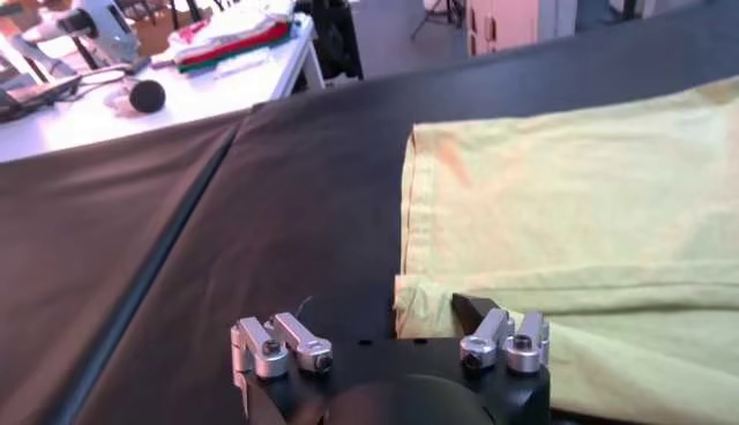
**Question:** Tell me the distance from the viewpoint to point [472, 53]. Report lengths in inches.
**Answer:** approx. 68.8 inches

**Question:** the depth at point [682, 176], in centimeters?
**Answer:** approx. 29.3 centimeters

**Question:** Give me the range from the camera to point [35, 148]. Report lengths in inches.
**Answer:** approx. 28.7 inches

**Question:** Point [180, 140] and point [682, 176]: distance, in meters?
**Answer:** approx. 0.614 meters

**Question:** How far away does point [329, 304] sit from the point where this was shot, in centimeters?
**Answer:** approx. 28.0 centimeters

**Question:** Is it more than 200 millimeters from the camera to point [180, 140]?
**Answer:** yes

